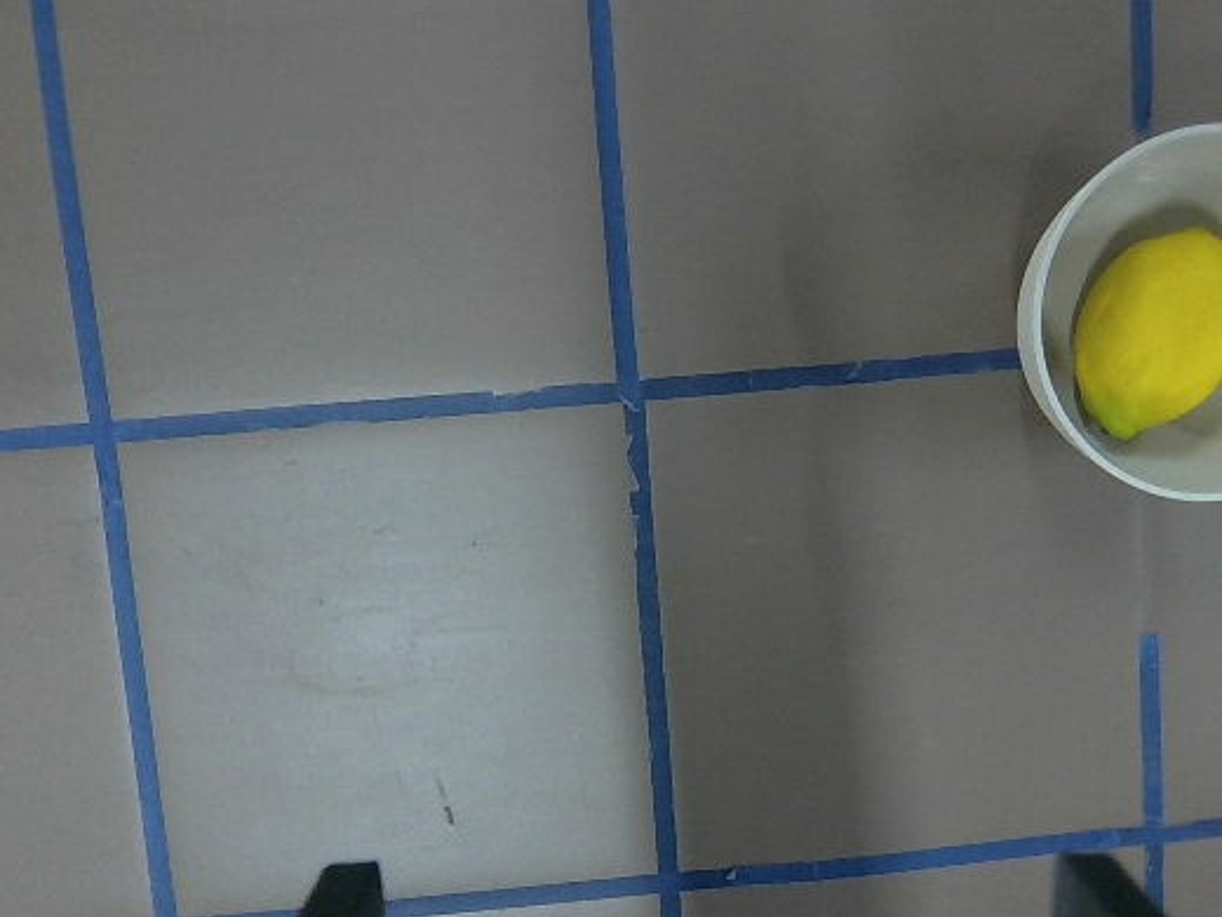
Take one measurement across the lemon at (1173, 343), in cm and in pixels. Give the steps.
True size ≈ 6.7 cm
Edges: (1102, 272), (1216, 387)
Apparent size = √((1216 - 1102)² + (387 - 272)²) = 162 px
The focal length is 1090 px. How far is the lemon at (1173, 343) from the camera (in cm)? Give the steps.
Depth = focal length × true size / apparent size = 1090 × 6.7 / 162 = 45.1 cm
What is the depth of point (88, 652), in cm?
50.1
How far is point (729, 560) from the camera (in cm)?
51.0
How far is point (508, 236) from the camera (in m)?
0.49
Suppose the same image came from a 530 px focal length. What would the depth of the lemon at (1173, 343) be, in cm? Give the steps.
Depth = focal length × true size / apparent size = 530 × 6.7 / 162 = 21.9 cm
